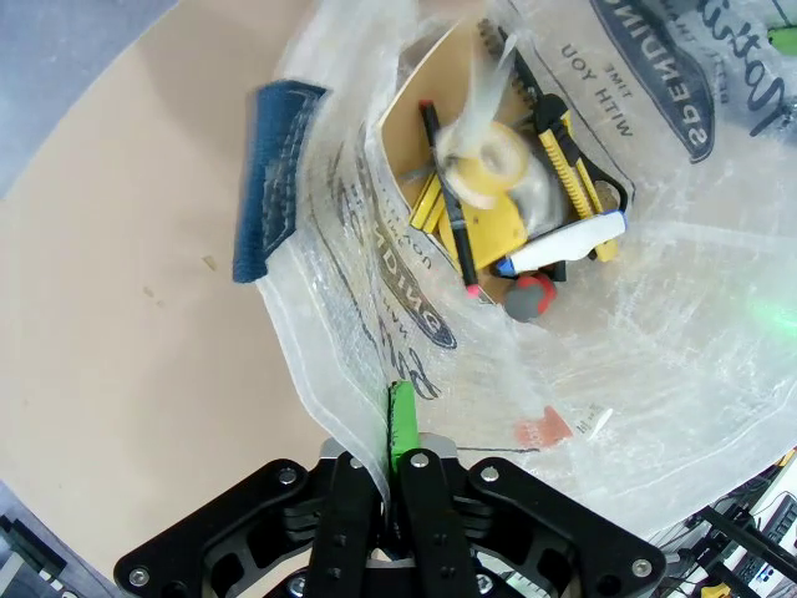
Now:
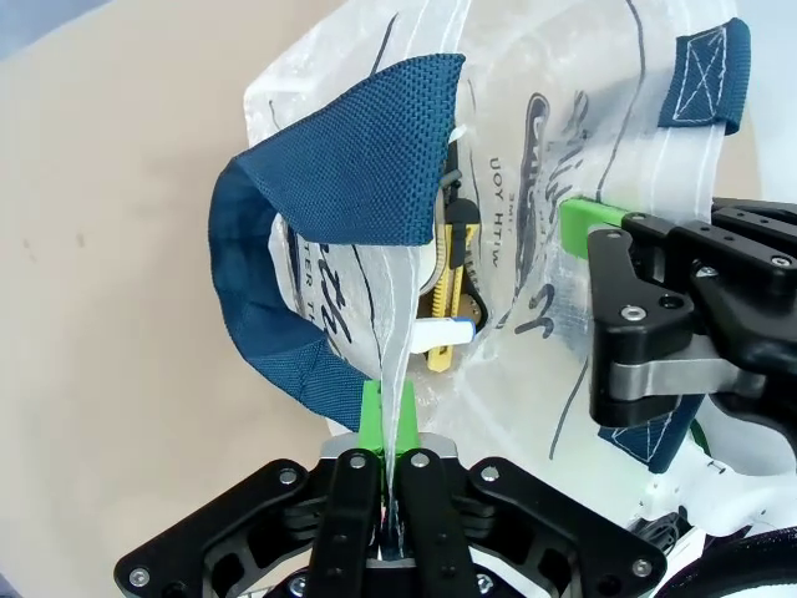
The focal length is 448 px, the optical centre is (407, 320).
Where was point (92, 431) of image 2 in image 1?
[275, 440]
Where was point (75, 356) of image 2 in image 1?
[233, 369]
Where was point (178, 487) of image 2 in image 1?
hidden
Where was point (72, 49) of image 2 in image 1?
[111, 78]
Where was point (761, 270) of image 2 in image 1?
moved
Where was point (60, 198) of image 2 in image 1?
[160, 218]
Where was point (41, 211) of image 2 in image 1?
[143, 238]
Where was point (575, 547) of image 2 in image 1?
on the gripper
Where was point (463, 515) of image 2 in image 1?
on the gripper
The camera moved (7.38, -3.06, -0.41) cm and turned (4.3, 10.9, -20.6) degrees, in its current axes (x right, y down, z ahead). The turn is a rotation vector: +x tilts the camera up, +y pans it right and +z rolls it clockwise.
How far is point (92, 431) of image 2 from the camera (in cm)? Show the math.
Same point in image 1: (275, 440)
Lens distortion: too large to triangulate
Estimated depth ≈ 32.5 cm
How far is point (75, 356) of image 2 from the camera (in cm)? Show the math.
Same point in image 1: (233, 369)
Lens distortion: too large to triangulate
Estimated depth ≈ 30.9 cm
